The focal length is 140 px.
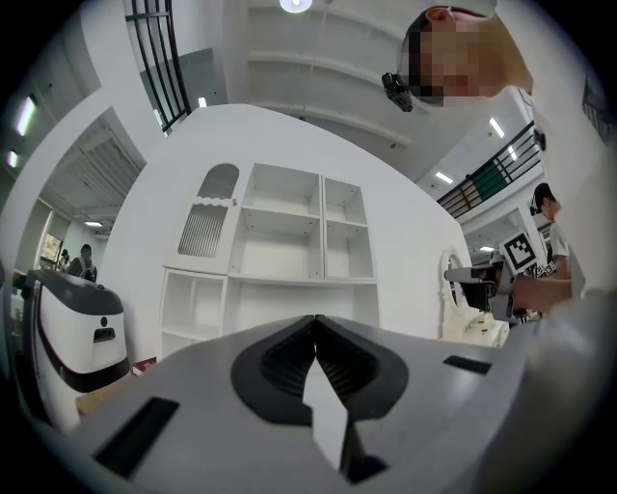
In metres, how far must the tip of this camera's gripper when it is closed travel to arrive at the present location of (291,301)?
0.77

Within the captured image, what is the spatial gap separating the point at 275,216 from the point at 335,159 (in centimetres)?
101.6

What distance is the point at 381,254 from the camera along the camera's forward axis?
1035mm

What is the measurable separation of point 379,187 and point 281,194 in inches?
38.07

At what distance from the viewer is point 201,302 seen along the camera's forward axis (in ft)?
2.21

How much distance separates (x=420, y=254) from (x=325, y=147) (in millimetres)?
1436

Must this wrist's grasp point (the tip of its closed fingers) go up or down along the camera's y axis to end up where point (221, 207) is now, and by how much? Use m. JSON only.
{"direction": "up", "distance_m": 0.231}

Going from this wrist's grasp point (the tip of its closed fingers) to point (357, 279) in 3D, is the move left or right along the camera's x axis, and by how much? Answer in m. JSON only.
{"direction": "right", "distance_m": 0.212}

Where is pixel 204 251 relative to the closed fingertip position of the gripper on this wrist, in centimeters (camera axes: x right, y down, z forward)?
(-44.7, -3.2, 41.0)

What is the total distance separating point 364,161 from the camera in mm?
1441

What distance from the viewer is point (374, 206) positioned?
1190mm

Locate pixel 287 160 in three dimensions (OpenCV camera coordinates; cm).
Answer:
(-21.1, -75.5, 116.4)

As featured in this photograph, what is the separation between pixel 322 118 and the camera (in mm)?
3703

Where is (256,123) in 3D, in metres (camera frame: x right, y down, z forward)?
(-0.634, -1.417, 1.330)

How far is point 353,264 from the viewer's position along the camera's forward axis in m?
0.91

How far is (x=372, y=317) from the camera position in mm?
687

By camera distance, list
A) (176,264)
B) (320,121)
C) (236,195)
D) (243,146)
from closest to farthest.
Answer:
(176,264) < (236,195) < (243,146) < (320,121)

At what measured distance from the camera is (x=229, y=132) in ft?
3.95

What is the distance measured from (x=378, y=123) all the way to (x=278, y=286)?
5.72 metres

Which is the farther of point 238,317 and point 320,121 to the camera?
point 320,121

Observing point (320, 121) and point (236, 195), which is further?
point (320, 121)

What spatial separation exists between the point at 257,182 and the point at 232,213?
1.306ft

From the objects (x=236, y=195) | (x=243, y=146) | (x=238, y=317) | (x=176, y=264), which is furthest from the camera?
(x=243, y=146)

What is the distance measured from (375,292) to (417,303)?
631 mm

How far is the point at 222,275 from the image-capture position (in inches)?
20.41

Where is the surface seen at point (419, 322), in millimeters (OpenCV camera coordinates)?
(864, 613, 926)

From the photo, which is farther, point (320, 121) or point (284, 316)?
point (320, 121)
